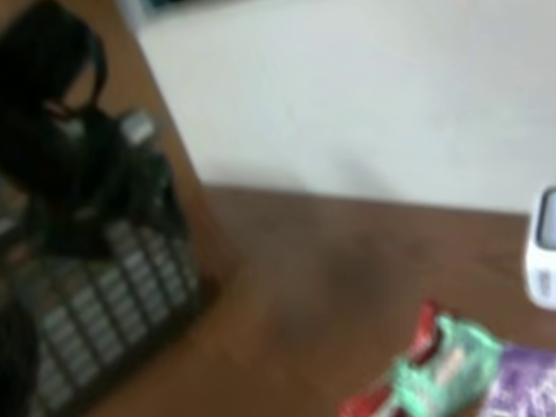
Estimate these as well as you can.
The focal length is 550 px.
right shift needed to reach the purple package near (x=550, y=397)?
yes
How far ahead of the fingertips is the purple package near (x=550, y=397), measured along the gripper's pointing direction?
Roughly 0.227 metres.
